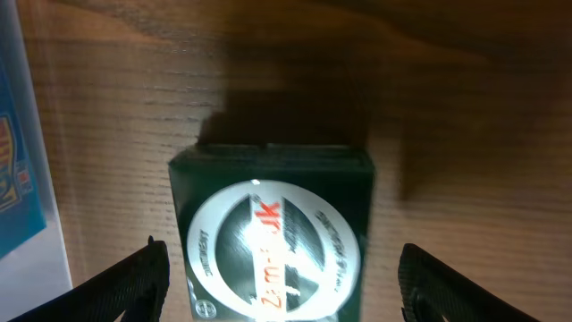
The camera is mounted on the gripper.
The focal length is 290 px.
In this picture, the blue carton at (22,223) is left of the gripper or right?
Confirmed: left.
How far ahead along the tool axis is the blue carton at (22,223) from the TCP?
17 mm more.
